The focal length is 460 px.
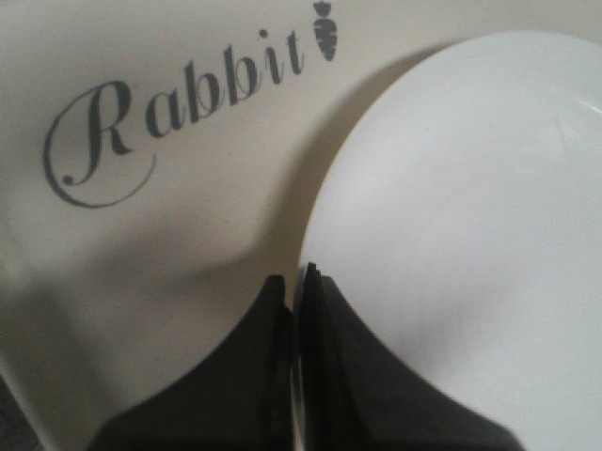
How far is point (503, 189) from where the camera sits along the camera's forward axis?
0.170 meters

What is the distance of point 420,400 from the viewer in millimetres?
67

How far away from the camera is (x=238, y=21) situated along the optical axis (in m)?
0.148

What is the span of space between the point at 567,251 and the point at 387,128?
86mm

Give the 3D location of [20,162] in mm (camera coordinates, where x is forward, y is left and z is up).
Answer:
(128, 77, 12)

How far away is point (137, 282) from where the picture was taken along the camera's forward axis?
131mm

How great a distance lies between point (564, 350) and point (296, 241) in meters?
0.110

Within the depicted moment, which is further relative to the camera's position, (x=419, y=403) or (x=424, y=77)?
(x=424, y=77)

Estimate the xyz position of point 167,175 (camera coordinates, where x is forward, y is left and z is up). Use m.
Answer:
(0.137, 0.040, 0.009)

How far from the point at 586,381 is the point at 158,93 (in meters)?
0.181

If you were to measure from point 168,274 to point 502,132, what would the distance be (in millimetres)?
126

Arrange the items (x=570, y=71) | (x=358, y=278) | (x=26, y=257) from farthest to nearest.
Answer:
(x=570, y=71)
(x=358, y=278)
(x=26, y=257)

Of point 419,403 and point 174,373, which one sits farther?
point 174,373

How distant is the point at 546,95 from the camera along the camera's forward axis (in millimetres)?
172

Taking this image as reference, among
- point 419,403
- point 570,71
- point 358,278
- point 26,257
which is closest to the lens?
point 419,403

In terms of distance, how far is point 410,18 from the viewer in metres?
0.163

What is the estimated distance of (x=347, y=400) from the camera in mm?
69

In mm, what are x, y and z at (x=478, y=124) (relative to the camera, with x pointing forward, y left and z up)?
(166, -63, 29)

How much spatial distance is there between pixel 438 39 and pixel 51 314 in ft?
0.498

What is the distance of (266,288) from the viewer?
11.5cm

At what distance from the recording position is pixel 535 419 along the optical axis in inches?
6.50

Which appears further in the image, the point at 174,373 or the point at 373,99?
the point at 373,99
